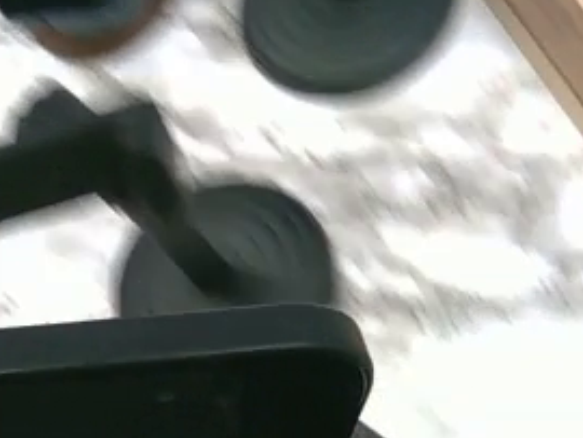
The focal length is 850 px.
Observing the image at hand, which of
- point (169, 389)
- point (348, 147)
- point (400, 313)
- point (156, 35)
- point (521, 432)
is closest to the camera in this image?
point (169, 389)

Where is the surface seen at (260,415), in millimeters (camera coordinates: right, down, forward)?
(-4, 26, 112)

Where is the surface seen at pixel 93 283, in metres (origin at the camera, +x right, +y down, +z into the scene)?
(-0.106, 0.034, 0.446)

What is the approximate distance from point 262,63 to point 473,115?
10.9 cm

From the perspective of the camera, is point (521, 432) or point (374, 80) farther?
point (374, 80)

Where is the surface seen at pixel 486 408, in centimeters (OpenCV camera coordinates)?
(8.7, 8.7, 39.6)

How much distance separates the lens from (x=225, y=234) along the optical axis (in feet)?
1.41

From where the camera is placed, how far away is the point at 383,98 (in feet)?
1.48

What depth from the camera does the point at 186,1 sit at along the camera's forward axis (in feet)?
1.60

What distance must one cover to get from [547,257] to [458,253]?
3.9cm

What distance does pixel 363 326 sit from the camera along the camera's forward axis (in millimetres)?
416

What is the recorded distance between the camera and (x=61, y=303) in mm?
446

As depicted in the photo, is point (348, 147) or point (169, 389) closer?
point (169, 389)

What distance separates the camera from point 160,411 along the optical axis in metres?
0.11

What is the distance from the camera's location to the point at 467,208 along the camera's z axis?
426 mm

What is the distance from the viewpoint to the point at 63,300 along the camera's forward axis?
0.45 meters

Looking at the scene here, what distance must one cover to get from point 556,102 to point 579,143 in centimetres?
2.3

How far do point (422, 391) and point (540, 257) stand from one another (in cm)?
8.2

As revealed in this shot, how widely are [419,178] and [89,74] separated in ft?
0.64

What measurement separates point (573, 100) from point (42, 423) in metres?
0.36

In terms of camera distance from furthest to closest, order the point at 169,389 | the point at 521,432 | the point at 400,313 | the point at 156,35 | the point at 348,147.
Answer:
the point at 156,35 > the point at 348,147 > the point at 400,313 > the point at 521,432 > the point at 169,389

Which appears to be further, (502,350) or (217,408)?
(502,350)

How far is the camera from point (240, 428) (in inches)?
4.43
